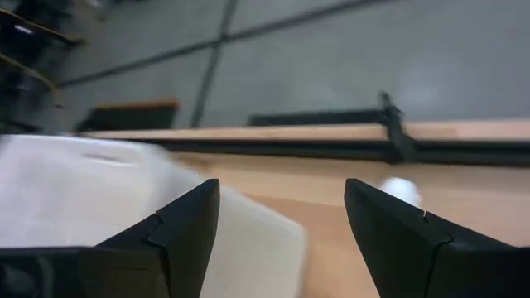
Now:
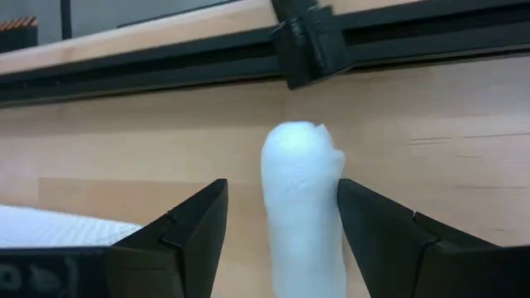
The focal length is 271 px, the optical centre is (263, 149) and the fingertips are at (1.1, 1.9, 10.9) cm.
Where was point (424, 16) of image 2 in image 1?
[460, 144]
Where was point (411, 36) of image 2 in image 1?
[454, 151]
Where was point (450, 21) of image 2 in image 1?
[473, 147]
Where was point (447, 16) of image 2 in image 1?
[472, 145]
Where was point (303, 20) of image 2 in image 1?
[398, 139]
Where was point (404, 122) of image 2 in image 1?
[448, 189]
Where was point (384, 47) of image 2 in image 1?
[440, 154]
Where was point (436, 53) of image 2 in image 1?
[466, 161]
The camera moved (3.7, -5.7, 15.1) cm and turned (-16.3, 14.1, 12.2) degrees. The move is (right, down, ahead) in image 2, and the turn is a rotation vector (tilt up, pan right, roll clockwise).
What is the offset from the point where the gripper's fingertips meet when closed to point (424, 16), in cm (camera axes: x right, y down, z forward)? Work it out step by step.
Same point in image 1: (460, 144)
Lens distortion: small
Corrected for the turn = (460, 144) rotated by (16.3, -14.1, -12.2) degrees = (368, 38)
Parallax in x = 368 − 424 = -56 px
Pixels from centre = 368 − 263 = 105 px
Depth = (focal length × move right − pixels from centre × move ahead) / parallax = (271 × 3.7 − 105 × 15.1) / (-56) = (1002.7 − 1585.5) / (-56) = -582.8 / (-56) = 10.4 cm
Right of the camera = (x − centre x) × depth / focal length = (424 − 263) × 10.4 / 271 = 6.2 cm
Down from the camera = (y − centre y) × depth / focal length = (16 − 149) × 10.4 / 271 = -5.1 cm
Offset = (right, down, depth) − fingertips = (6.2, -5.1, 10.4) − (1.1, 1.9, 10.9) = (5.1, -7.0, -0.5) cm
Between the fingers? no
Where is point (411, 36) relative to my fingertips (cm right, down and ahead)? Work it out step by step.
Same point in image 1: (454, 151)
Lens distortion: too large to triangulate
Estimated depth ≈ 11.0 cm
Right of the camera = (x − centre x) × depth / focal length = (411 − 263) × 11.0 / 271 = 6.0 cm
Down from the camera = (y − centre y) × depth / focal length = (36 − 149) × 11.0 / 271 = -4.6 cm
Offset = (right, down, depth) − fingertips = (6.0, -4.6, 11.0) − (1.1, 1.9, 10.9) = (4.9, -6.5, 0.1) cm
Between the fingers? no
